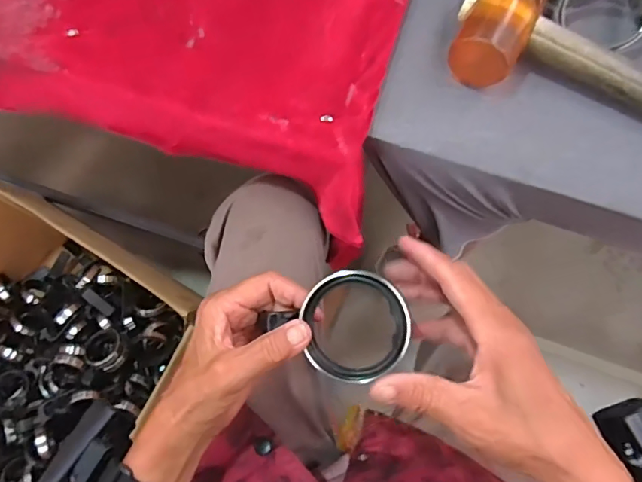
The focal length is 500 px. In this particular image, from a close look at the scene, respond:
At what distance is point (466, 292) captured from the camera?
0.306m

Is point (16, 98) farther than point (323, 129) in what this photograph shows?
Yes

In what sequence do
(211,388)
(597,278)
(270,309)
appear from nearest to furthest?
(211,388) < (270,309) < (597,278)

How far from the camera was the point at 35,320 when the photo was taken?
101.1 cm

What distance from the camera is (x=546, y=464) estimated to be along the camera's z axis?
0.277 metres

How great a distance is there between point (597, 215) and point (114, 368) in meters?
0.826

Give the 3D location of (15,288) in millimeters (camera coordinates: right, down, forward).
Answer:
(-622, 95, 979)

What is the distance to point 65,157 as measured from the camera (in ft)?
3.254

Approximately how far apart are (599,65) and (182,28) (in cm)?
34.9

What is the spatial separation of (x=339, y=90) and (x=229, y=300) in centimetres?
19.8

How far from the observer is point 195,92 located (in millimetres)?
413

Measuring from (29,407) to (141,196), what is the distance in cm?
46.3

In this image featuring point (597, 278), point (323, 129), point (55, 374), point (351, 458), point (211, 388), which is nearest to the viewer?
point (211, 388)

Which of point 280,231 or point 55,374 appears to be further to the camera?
point 55,374

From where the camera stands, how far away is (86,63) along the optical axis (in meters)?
0.415

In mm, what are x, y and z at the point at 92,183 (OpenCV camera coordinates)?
(-475, -119, 1001)

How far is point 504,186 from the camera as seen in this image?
0.429m

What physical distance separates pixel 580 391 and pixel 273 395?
855 mm

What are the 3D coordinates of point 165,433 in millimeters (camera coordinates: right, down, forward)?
(-104, 127, 327)

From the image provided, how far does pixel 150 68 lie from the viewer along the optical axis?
16.44 inches

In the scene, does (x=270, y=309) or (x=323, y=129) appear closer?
(x=270, y=309)

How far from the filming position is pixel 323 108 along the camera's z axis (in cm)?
41.2

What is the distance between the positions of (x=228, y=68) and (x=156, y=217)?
0.662 metres
